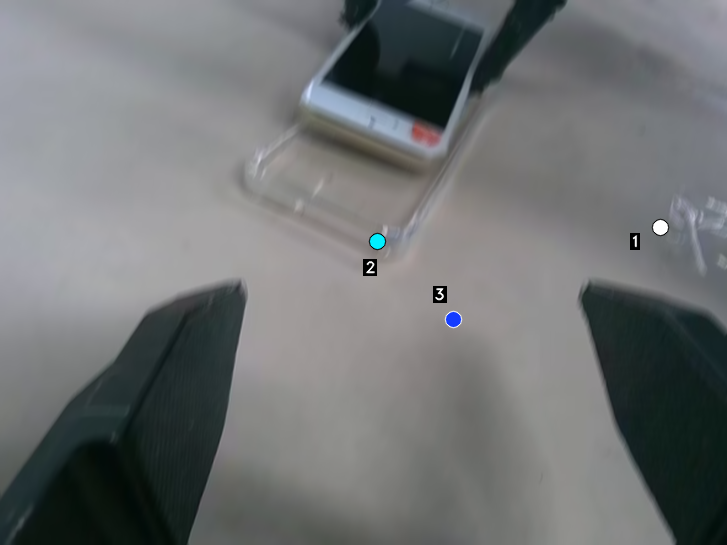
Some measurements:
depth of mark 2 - 15.1cm
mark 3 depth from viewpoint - 13.7cm
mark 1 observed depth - 18.4cm
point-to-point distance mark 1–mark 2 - 11.5cm
